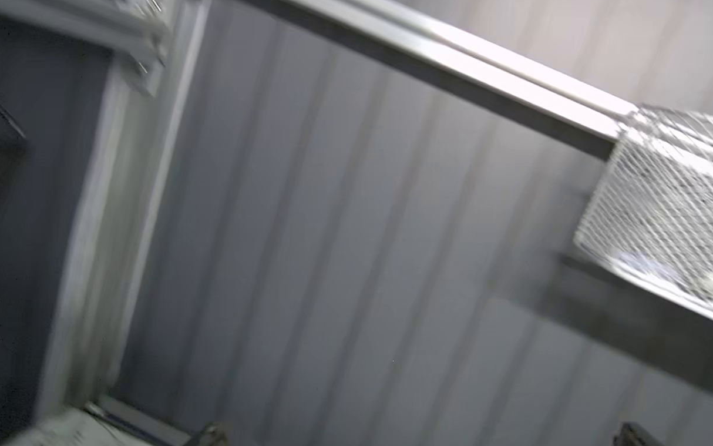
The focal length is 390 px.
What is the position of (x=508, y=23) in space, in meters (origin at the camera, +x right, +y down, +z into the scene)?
(0.138, -0.169, 0.336)

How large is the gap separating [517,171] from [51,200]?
0.424m

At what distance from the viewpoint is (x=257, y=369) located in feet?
1.534

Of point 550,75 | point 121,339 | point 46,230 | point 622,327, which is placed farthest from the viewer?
point 121,339

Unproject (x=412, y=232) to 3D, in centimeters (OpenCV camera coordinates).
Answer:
(5.9, 0.9, 39.5)

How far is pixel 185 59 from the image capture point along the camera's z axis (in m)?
0.422

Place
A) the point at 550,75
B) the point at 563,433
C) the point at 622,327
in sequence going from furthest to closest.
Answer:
the point at 563,433 > the point at 622,327 > the point at 550,75

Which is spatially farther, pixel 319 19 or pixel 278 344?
pixel 278 344

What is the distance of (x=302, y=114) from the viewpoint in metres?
0.407

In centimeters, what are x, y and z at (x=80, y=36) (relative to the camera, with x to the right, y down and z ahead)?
(-20.4, -13.3, 33.7)

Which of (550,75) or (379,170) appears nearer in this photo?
(550,75)

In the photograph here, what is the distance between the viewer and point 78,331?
1.544 ft

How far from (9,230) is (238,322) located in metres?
0.203

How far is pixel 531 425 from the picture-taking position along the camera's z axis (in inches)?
15.43

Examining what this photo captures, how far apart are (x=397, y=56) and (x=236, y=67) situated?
16.3cm

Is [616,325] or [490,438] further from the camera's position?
[490,438]

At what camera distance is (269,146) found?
1.384 feet

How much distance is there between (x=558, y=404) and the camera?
38.1 cm

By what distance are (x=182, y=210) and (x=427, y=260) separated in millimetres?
266

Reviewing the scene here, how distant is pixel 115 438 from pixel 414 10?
19.51 inches

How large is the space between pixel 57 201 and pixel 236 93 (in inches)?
7.16

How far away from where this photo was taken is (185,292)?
47.5 centimetres

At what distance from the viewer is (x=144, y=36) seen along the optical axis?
0.381 meters
